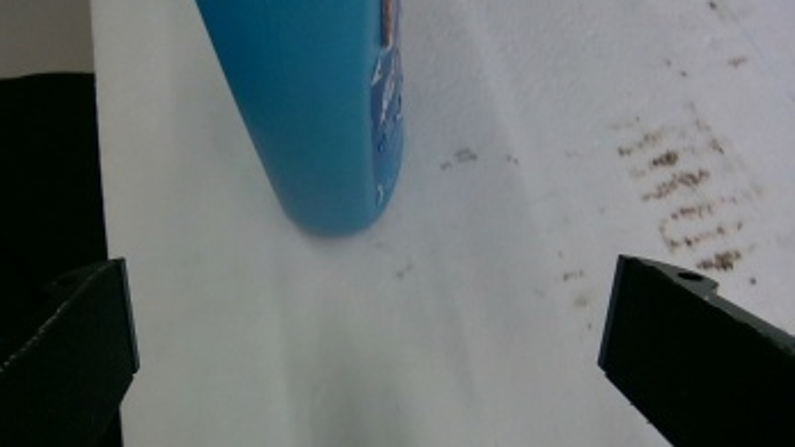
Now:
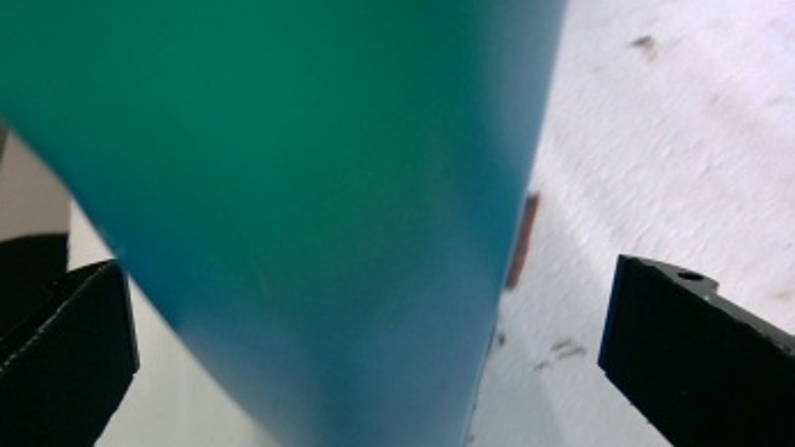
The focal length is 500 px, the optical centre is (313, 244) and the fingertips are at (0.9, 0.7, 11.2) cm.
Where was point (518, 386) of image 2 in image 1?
[427, 176]
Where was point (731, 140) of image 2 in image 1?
[617, 15]
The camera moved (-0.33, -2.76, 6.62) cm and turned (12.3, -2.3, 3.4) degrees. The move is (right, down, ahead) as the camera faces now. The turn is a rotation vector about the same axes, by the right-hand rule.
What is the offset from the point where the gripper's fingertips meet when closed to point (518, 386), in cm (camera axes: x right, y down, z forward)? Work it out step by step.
Match in image 1: (427, 176)
Lens distortion: small
With the camera's turn undone = (427, 176) rotated by (-12.3, 2.3, -3.4) degrees = (446, 276)
Parallax in y = 276 − 386 = -110 px
Pixels from centre = 276 − 244 = 32 px
Depth = (focal length × move down − pixels from centre × move ahead) ÷ parallax = (500 × (-2.76) − 32 × 6.62) ÷ (-110) = (-1380 − 211.84) ÷ (-110) = -1591.84 ÷ (-110) = 14.5 cm
Right of the camera = (x − centre x) × depth ÷ focal length = (518 − 313) × 14.5 ÷ 500 = 5.9 cm
Down from the camera = (y − centre y) × depth ÷ focal length = (386 − 244) × 14.5 ÷ 500 = 4.1 cm
Offset = (right, down, depth) − fingertips = (5.9, 4.1, 14.5) − (0.9, 0.7, 11.2) = (5.0, 3.4, 3.3) cm
Between the fingers? no
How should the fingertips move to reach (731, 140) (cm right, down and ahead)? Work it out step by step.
Match in image 1: (617, 15)
Lens distortion: small
With the camera's turn undone = (617, 15) rotated by (-12.3, 2.3, -3.4) degrees = (611, 114)
Parallax in x = 611 − 731 = -120 px
Pixels from centre = 611 − 313 = 298 px
Depth = (focal length × move right − pixels from centre × move ahead) ÷ parallax = (500 × (-0.33) − 298 × 6.62) ÷ (-120) = (-165 − 1972.76) ÷ (-120) = -2137.76 ÷ (-120) = 17.8 cm
Right of the camera ≈ 15.1 cm
Down from the camera ≈ -3.7 cm
Offset = (right, down, depth) − fingertips = (15.1, -3.7, 17.8) − (0.9, 0.7, 11.2) = (14.2, -4.4, 6.6) cm
Between the fingers? no
